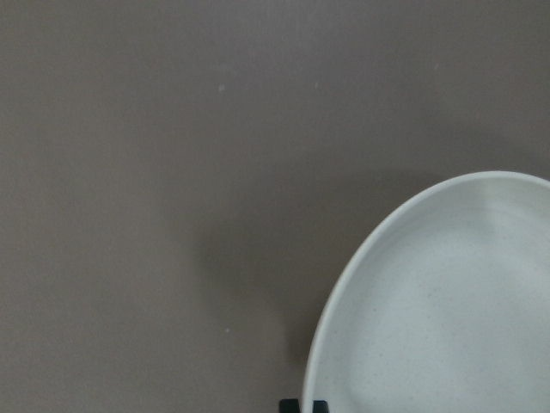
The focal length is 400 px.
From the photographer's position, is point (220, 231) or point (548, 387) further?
point (548, 387)

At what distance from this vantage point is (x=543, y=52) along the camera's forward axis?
0.705 feet

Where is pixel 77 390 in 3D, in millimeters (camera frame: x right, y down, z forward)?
(-76, 69, 153)

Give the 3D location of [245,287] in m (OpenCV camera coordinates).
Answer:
(-0.013, 0.033, 0.170)

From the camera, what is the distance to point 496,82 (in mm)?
206

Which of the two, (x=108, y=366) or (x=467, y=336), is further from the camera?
(x=467, y=336)

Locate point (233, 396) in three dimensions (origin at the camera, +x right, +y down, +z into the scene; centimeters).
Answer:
(-1.7, 7.8, 16.6)

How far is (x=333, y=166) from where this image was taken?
18.3 centimetres

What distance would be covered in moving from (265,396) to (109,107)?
0.447 ft

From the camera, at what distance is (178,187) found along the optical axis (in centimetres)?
16.6

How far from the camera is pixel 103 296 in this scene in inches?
6.19

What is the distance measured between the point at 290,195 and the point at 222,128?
0.042 m

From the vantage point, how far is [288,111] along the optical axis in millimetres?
180

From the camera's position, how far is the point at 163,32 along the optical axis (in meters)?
0.170

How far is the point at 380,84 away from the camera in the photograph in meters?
0.191

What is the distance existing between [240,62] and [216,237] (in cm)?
7.7

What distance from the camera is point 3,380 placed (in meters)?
0.147

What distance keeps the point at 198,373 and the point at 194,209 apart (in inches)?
2.64

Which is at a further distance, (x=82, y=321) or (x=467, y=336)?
(x=467, y=336)

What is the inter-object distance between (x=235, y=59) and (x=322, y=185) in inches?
2.66

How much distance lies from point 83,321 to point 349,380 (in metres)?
0.110
